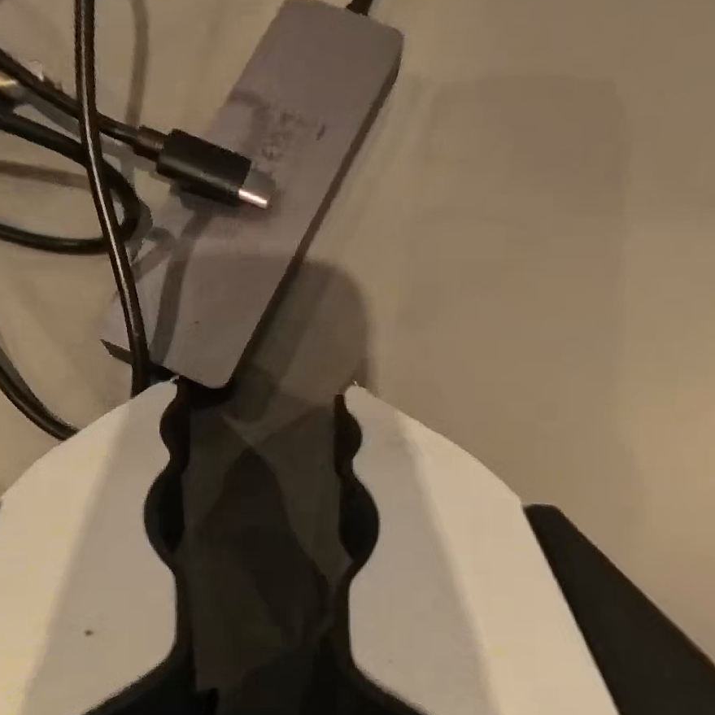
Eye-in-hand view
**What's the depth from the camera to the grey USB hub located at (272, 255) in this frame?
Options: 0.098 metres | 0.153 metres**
0.153 metres

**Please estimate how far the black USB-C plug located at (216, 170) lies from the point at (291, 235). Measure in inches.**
0.9 inches

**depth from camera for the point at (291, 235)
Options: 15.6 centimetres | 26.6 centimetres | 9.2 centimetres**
15.6 centimetres

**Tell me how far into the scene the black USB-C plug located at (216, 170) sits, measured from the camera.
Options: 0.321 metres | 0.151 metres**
0.151 metres

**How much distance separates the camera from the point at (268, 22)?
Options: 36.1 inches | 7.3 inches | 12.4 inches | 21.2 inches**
7.3 inches

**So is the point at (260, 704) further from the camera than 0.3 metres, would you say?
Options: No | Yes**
No

